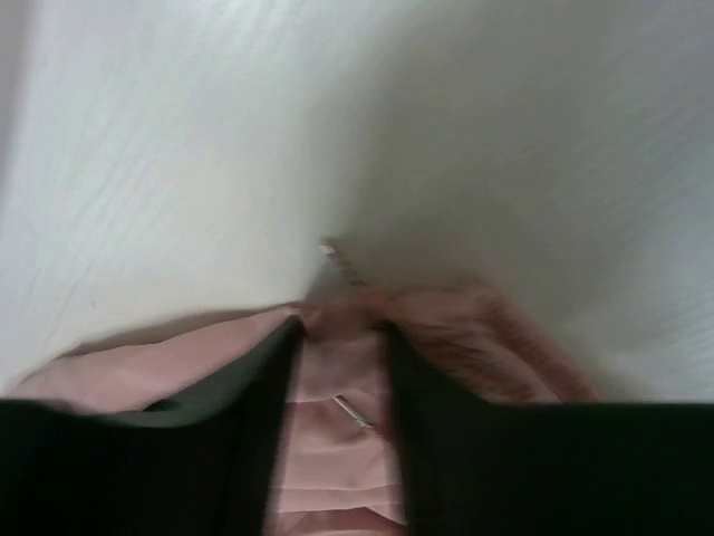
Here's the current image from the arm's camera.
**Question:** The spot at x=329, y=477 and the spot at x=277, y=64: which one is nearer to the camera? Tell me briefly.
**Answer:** The spot at x=277, y=64 is closer to the camera.

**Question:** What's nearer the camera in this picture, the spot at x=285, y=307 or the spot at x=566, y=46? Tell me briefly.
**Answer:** Closer: the spot at x=566, y=46

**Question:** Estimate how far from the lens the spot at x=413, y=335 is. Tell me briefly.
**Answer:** 13.4 centimetres or so.

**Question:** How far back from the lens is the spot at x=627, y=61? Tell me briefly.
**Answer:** Approximately 8.1 centimetres.

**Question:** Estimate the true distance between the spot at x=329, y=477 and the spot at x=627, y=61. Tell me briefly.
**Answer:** It's about 16.5 centimetres.

